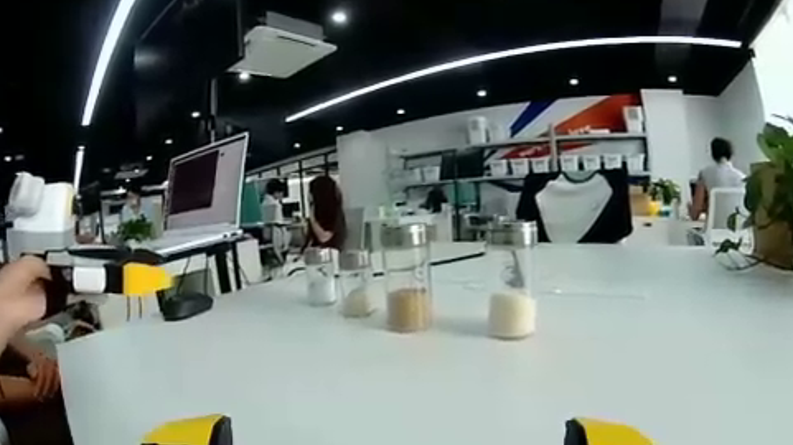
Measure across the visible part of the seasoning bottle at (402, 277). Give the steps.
Actual size ≈ 5.0 cm
Edges: (384, 279), (428, 275)
Size in pixels = sqrt((428 - 384)^2 + (279 - 275)^2) = 44 px
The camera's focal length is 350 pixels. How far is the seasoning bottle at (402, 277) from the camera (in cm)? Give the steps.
Distance from the camera = focal length * actual size / size in pixels = 350 * 5.0 / 44 = 39.8 cm
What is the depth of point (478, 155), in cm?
375.4
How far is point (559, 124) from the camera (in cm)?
446.3
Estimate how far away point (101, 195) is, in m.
4.097
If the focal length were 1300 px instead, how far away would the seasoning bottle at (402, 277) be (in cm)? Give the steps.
Distance from the camera = focal length * actual size / size in pixels = 1300 * 5.0 / 44 = 147.7 cm
